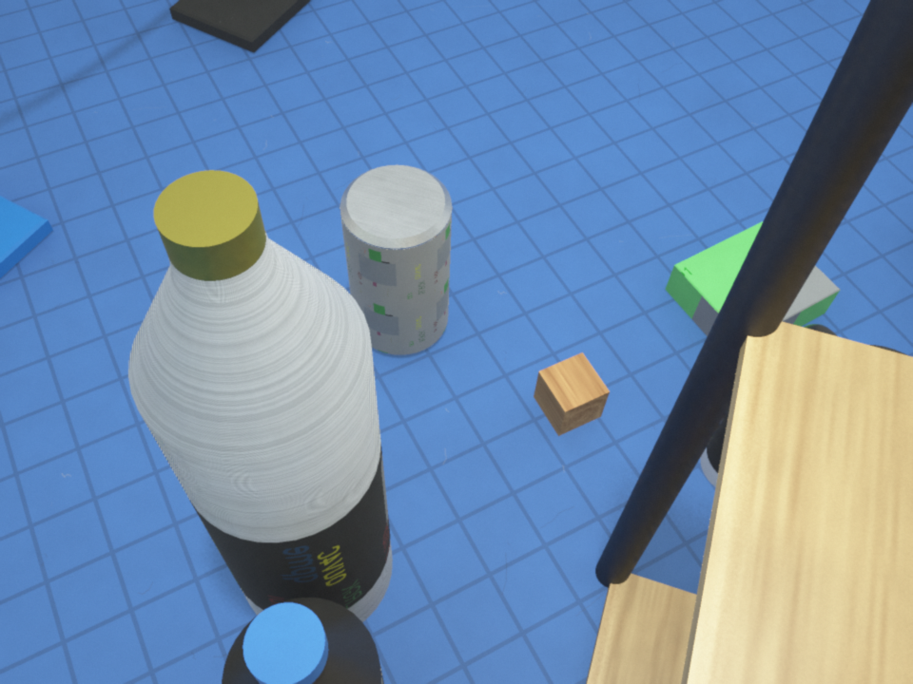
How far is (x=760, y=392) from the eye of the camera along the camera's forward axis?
27.6 centimetres

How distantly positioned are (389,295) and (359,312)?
0.681 feet

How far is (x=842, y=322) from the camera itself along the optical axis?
2.038ft

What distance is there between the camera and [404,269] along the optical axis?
1.680 feet

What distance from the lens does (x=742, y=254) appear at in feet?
2.017

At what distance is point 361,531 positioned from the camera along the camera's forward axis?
1.301 feet

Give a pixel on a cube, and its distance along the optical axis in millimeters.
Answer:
[571, 393], 544 millimeters

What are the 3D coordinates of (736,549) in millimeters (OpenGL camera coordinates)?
(80, -59, -247)

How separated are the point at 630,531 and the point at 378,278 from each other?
20.7 cm

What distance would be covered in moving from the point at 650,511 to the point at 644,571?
0.119 m

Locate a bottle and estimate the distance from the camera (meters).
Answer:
[264,402], 0.286 meters

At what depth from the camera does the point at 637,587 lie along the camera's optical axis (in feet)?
1.649

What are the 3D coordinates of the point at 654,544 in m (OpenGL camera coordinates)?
(0.120, -0.123, -0.526)

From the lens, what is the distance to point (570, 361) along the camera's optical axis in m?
0.558

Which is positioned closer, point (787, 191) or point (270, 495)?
point (787, 191)

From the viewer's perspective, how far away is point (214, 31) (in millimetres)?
767

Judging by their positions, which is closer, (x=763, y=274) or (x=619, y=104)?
(x=763, y=274)

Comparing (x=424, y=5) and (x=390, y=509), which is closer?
(x=390, y=509)

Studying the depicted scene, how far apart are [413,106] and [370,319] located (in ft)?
0.821
